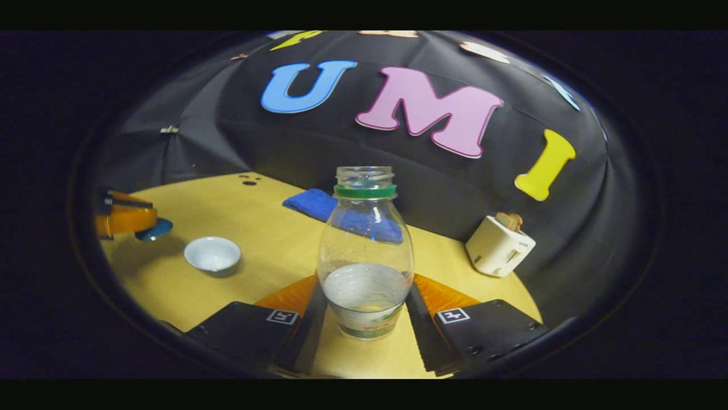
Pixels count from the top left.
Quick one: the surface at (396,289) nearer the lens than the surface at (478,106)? Yes.
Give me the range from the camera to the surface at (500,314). 63 millimetres.
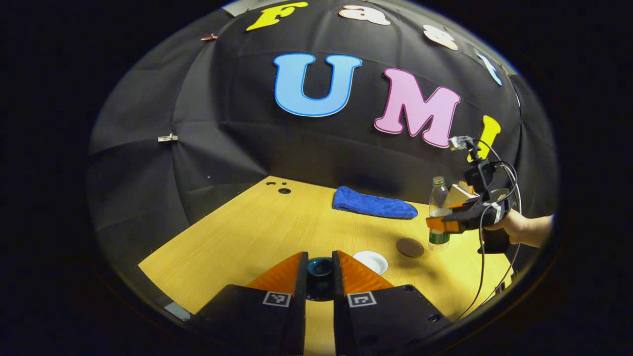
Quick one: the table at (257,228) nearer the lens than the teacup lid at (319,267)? No.
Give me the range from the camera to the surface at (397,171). 614 millimetres.
